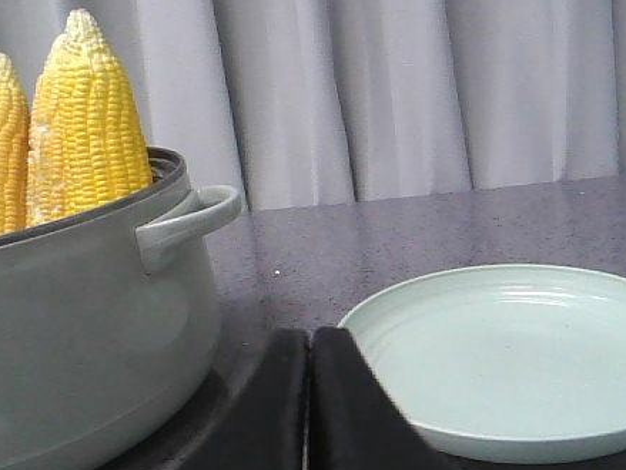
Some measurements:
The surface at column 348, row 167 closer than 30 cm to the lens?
No.
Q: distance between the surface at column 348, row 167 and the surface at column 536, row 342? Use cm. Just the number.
40.7
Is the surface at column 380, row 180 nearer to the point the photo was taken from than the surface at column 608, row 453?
No.
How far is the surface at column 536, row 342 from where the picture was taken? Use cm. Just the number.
42.4
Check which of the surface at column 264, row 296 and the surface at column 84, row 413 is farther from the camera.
surface at column 264, row 296
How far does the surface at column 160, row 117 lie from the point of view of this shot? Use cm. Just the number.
79.1
